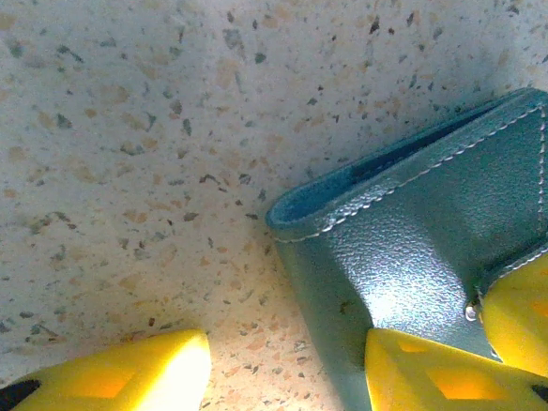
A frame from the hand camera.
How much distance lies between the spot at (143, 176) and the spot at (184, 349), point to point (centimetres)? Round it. The distance is about 4 cm.
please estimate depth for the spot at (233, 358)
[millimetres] About 95 mm from the camera.
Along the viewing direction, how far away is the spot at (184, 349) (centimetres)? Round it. About 8 cm.
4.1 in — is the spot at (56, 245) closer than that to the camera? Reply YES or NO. YES
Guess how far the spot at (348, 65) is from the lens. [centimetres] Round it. Estimated at 8 cm.
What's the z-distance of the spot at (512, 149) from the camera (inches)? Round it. Its depth is about 3 in.
